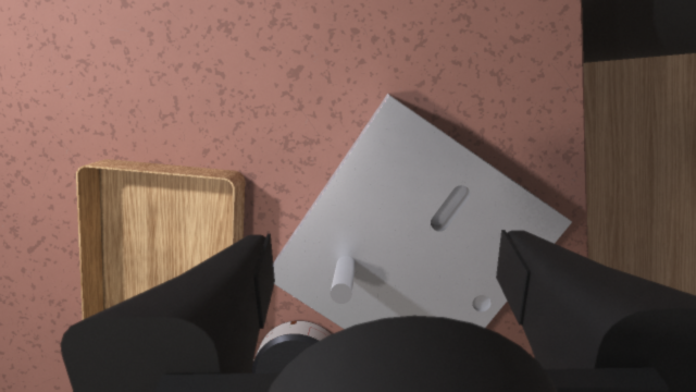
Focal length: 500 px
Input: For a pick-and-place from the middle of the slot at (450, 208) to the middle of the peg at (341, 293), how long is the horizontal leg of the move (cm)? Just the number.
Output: 10
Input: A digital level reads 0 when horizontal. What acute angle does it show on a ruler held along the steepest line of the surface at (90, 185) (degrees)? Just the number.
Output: 90
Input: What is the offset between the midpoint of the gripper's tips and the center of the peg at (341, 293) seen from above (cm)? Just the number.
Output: 10
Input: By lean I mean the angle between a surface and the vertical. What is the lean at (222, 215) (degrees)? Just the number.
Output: 90
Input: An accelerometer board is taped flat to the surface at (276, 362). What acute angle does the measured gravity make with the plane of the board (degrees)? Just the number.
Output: 90
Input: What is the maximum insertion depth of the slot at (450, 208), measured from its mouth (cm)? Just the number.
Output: 2
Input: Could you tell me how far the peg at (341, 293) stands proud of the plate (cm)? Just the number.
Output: 6
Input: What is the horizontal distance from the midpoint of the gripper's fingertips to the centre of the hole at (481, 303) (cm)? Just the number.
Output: 15
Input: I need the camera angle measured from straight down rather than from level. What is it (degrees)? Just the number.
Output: 13
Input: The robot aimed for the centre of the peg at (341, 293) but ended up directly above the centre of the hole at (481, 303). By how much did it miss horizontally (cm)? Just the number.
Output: 12
